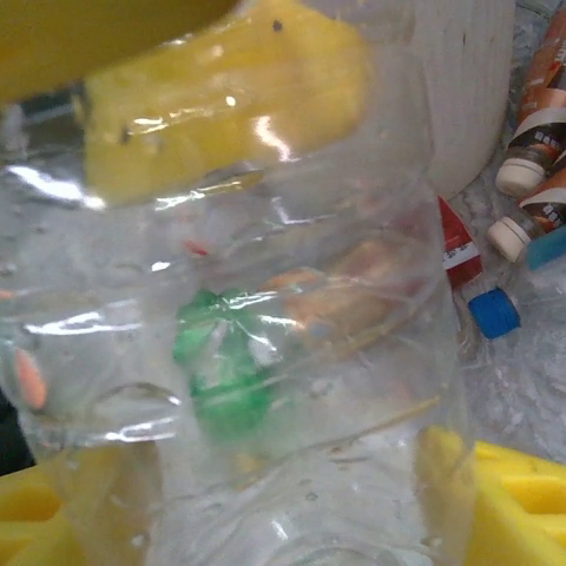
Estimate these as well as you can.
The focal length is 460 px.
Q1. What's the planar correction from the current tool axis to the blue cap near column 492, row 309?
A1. 13.8 cm right; 7.3 cm down.

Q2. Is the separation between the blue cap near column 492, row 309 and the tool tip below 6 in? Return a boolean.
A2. False

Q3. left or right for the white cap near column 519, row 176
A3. Right.

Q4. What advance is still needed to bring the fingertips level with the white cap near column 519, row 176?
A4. 27.3 cm.

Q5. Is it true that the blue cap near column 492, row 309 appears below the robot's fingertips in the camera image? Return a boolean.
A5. False.

